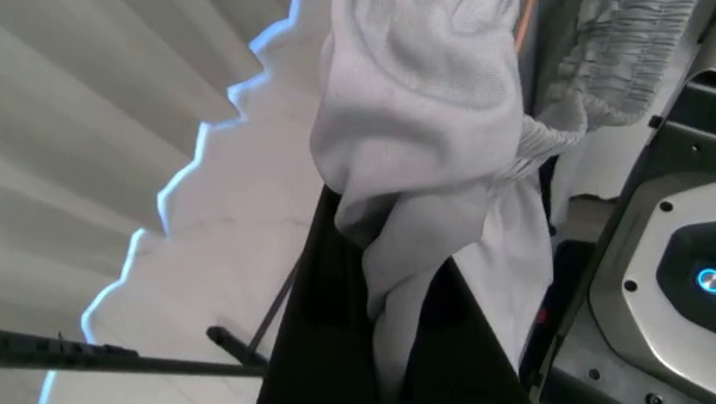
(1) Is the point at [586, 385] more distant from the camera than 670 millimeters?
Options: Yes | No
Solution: No
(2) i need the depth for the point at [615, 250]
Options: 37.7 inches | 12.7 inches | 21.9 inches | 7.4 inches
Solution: 12.7 inches
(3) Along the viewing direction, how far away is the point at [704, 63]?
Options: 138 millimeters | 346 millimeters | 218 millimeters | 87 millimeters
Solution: 346 millimeters
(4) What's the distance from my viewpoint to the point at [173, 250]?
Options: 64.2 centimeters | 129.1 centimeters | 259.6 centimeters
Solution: 129.1 centimeters
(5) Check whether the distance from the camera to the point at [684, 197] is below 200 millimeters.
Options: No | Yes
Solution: No
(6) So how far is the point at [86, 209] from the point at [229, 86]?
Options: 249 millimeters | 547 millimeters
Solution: 547 millimeters
